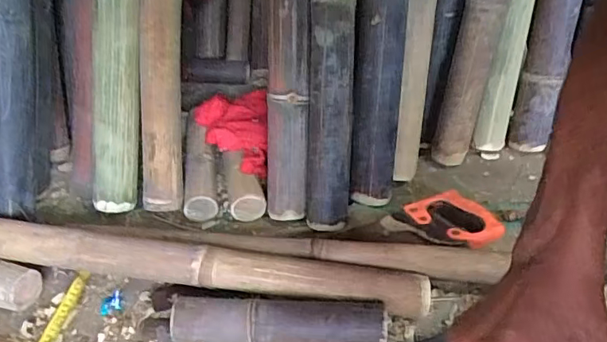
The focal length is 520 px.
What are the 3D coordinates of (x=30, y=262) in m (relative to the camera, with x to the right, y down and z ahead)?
(-0.380, 0.127, 0.703)

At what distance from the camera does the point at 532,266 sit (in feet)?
1.088

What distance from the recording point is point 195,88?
1.145 m

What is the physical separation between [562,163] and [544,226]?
0.146ft

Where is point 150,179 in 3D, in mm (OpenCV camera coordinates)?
(-239, 13, 800)

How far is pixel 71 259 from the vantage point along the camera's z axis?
686 mm

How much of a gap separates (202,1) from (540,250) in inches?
36.10

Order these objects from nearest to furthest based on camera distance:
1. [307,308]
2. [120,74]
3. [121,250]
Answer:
[307,308] < [121,250] < [120,74]

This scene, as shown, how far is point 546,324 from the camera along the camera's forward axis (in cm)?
30.4

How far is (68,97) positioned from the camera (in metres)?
0.908

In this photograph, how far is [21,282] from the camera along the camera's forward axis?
67.1 centimetres

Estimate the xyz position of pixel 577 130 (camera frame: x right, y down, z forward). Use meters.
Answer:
(0.180, -0.026, 0.345)

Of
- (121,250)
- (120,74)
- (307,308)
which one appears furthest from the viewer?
(120,74)

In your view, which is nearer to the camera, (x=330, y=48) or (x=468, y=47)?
(x=330, y=48)

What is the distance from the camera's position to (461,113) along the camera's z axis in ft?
2.866

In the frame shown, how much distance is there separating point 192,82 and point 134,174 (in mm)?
395

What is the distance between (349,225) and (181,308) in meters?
0.285

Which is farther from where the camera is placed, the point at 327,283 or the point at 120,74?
the point at 120,74

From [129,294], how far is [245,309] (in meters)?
0.207

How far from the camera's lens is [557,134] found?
0.361 m

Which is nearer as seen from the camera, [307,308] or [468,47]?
[307,308]

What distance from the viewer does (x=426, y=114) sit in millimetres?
880

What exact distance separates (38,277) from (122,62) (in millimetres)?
332
